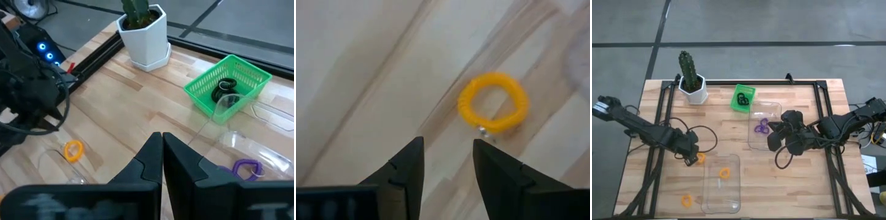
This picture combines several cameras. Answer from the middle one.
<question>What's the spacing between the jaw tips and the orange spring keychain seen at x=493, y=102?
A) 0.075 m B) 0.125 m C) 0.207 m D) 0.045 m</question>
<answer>A) 0.075 m</answer>
